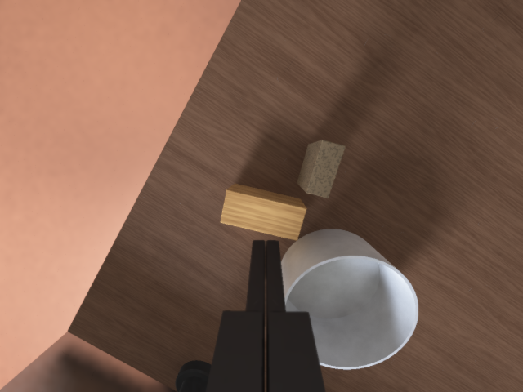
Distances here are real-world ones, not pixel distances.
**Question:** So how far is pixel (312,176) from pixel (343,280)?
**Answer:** ~226 mm.

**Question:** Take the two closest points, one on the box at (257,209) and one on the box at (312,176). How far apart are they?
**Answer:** ~25 mm.

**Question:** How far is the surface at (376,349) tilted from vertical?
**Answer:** ~0 degrees.

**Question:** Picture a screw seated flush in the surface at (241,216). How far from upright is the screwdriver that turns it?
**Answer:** ~0 degrees.

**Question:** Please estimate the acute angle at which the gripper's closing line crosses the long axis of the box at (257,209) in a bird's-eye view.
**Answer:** ~13 degrees.

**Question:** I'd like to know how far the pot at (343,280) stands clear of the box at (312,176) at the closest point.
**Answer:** ~77 mm.

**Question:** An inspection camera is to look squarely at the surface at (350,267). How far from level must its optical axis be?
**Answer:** ~90 degrees.

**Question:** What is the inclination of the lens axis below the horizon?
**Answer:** ~78 degrees.

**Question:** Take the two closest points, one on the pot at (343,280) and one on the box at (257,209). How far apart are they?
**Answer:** ~27 mm.

